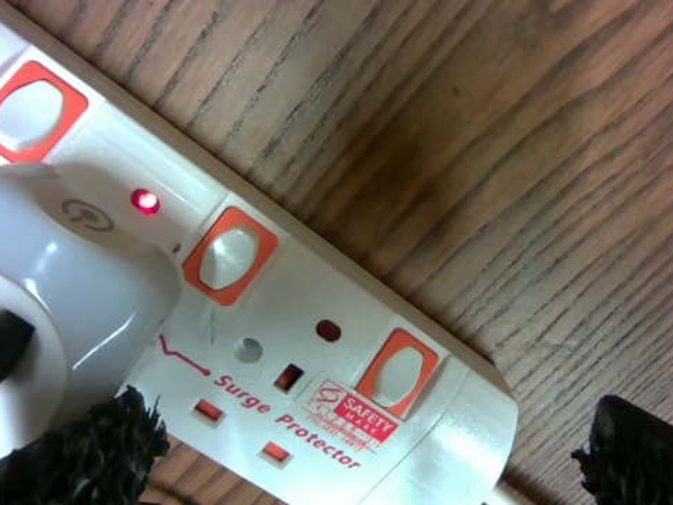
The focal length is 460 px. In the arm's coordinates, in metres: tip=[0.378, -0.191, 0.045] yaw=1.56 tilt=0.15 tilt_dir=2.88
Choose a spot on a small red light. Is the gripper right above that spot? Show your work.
Small red light: pixel (145, 201)
Going straight down, the gripper lands at: (369, 353)
Error right in the picture ~ -0.053 m
Error up in the picture ~ 0.040 m
Picture right, in the arm's axes = (cos(yaw), sin(yaw)) = (cos(1.56), sin(1.56)) = (0.011, 1.000)
Picture up, in the arm's axes = (-sin(yaw), cos(yaw)) = (-1.000, 0.011)
Move = error right * picture right + error up * picture up = -0.053 * (0.011, 1.000) + 0.040 * (-1.000, 0.011) = (-0.041, -0.053) m
Goal = tip + move = (0.378, -0.191) + (-0.041, -0.053) = (0.337, -0.244) m
Length of the move = sqrt((-0.041)**2 + (-0.053)**2) = 0.067 m
Lined up (within 0.02 m)? 0.067 >= 0.02, so no
